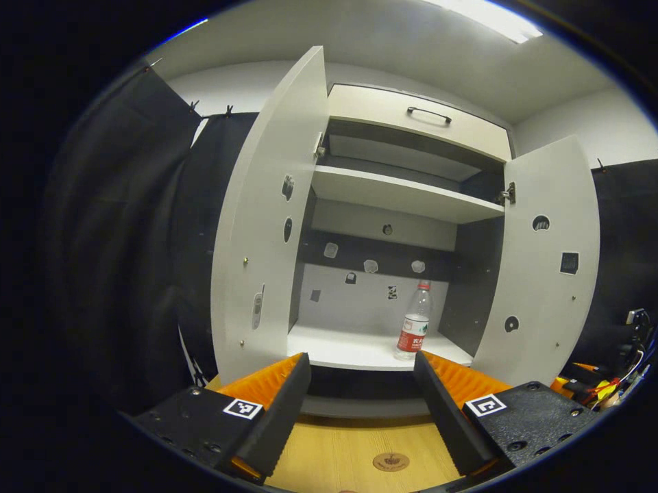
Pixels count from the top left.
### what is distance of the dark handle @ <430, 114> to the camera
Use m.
The camera sees the dark handle @ <430, 114> at a depth of 0.406 m.

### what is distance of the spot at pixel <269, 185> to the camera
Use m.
The camera sees the spot at pixel <269, 185> at a depth of 0.219 m.

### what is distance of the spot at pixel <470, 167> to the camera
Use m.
The camera sees the spot at pixel <470, 167> at a depth of 0.519 m.

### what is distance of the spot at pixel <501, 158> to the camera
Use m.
The camera sees the spot at pixel <501, 158> at a depth of 0.389 m.

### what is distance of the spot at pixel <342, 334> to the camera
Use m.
The camera sees the spot at pixel <342, 334> at a depth of 0.599 m.

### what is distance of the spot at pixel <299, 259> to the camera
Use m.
The camera sees the spot at pixel <299, 259> at a depth of 0.588 m.

